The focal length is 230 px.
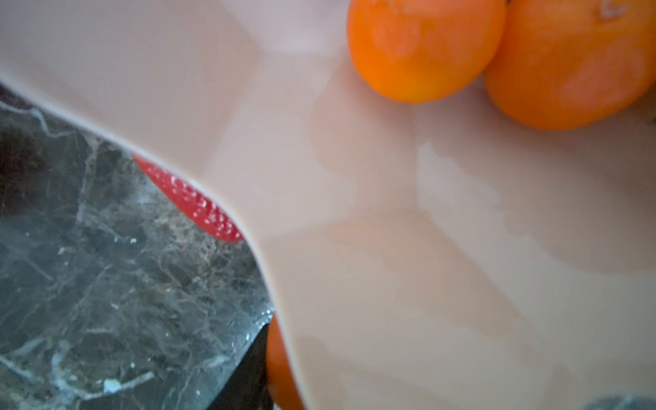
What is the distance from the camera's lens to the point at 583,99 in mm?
60

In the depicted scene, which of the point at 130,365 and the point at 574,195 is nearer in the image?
the point at 574,195

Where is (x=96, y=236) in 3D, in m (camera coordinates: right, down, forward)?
(-0.114, 0.016, 0.112)

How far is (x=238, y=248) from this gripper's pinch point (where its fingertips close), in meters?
0.052

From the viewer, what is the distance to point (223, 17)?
64mm

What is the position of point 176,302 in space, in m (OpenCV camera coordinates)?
(-0.073, 0.045, 0.110)

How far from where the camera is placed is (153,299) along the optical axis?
111 millimetres

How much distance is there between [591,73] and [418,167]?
0.146 ft

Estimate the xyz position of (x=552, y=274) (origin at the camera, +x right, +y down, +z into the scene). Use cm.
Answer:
(5.7, 1.7, 5.8)

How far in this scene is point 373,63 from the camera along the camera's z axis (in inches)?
2.56

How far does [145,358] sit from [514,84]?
0.183 metres

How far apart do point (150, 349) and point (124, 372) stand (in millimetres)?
19

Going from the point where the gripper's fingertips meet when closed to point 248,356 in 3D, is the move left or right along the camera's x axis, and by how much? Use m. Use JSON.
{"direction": "left", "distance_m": 0.025}

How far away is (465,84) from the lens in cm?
6.7

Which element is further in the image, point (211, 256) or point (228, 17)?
point (211, 256)

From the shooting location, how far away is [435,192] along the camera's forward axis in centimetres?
7.3

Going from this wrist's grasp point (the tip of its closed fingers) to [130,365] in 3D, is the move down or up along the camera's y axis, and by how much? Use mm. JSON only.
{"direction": "down", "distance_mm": 25}

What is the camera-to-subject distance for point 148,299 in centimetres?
11.1

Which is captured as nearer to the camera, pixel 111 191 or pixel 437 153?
pixel 437 153

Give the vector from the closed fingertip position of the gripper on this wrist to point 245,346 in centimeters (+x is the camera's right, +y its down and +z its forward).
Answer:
(-3.7, 1.3, 1.3)

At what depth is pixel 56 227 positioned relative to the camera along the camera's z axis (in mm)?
114

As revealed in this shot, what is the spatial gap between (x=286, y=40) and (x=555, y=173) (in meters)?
0.094

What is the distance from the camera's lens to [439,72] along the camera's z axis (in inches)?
2.46

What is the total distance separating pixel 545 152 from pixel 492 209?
28mm

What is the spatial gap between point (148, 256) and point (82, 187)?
0.046 m
